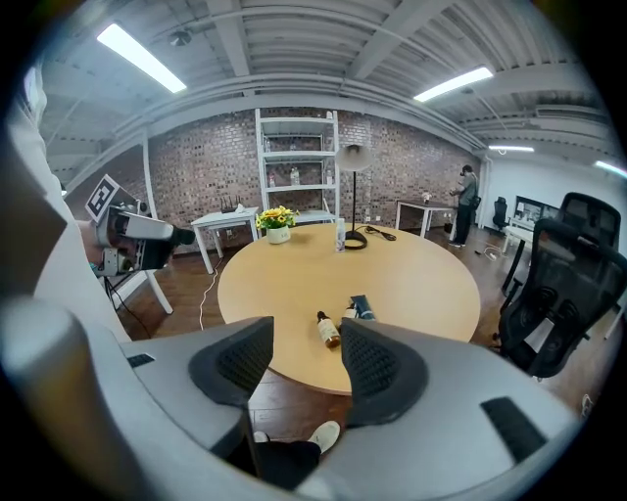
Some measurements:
Distance of the small amber bottle seen at [326, 330] from the lens?
(A) 1.18 metres
(B) 0.25 metres
(C) 0.12 metres
(D) 0.55 metres
B
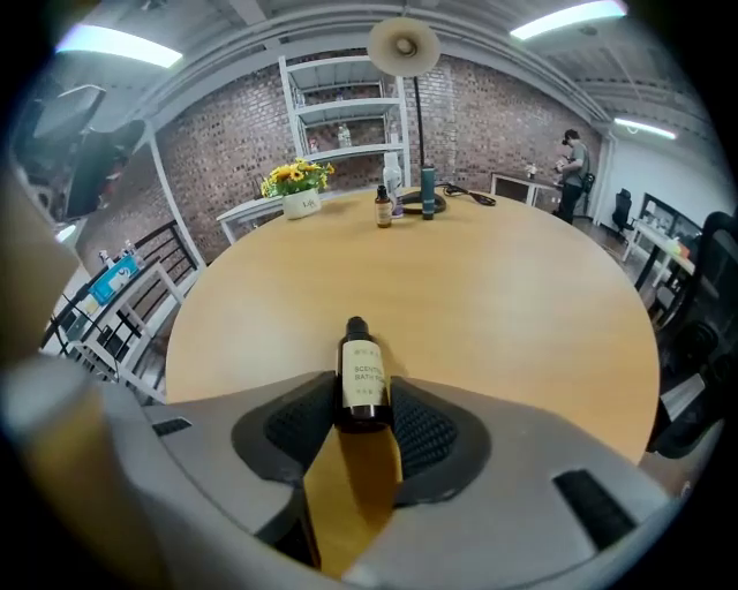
Distance of the table seen at [404, 294] from the lens?
(A) 0.12 metres
(B) 0.19 metres
B
